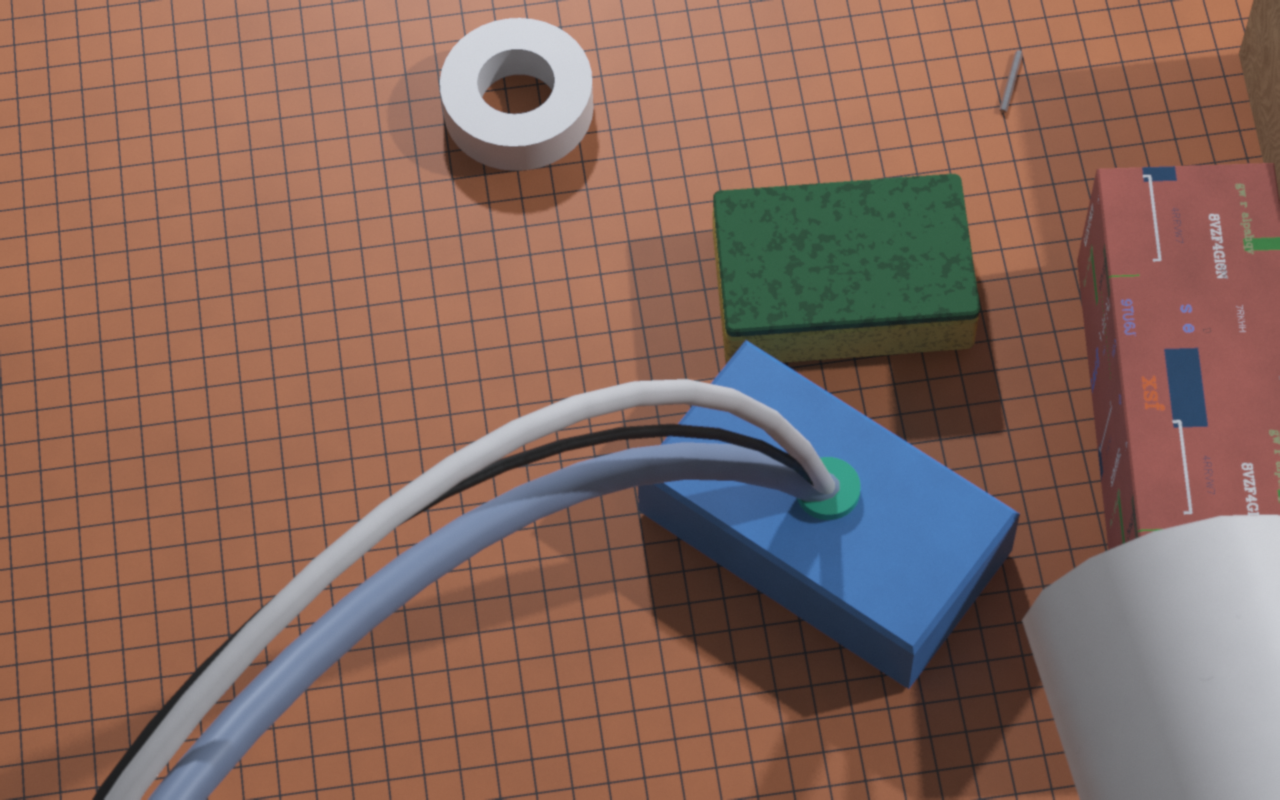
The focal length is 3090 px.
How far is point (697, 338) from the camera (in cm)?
123.2
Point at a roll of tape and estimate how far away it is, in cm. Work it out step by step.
Location: (509, 57)
Opposite edges: (512, 19), (521, 169)
Size in the image = sqrt((521 - 512)^2 + (169 - 19)^2) = 150 px
Physical size ≈ 6.5 cm
Distance from the camera = focal length * physical size / size in the image = 3090 * 6.5 / 150 = 133.9 cm
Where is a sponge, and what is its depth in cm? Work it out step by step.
Location: (846, 268)
Opposite edges: (717, 278), (972, 260)
Size in the image = sqrt((972 - 717)^2 + (278 - 260)^2) = 256 px
Physical size ≈ 10.0 cm
Distance from the camera = focal length * physical size / size in the image = 3090 * 10.0 / 256 = 120.7 cm
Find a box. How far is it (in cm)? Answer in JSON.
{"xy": [1183, 343], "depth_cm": 114.6}
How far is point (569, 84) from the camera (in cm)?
126.6
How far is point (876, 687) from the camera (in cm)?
116.2
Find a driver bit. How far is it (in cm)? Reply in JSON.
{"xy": [1011, 81], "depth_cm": 128.2}
